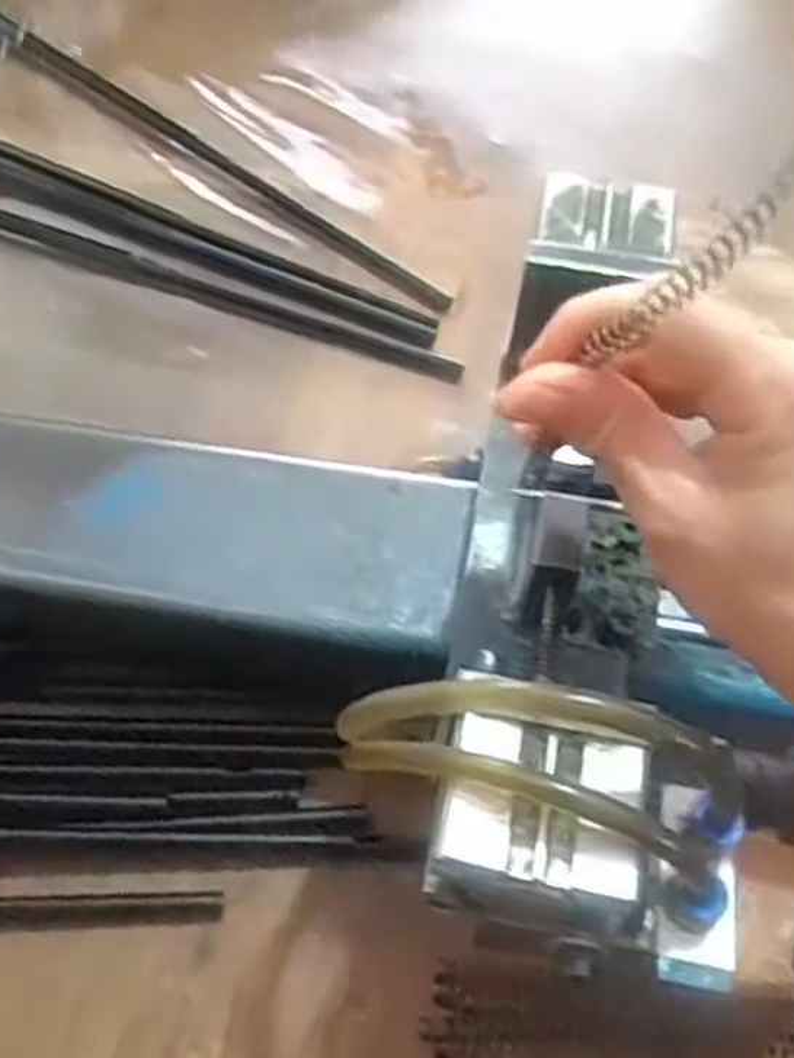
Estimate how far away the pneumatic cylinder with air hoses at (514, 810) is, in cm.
28.3
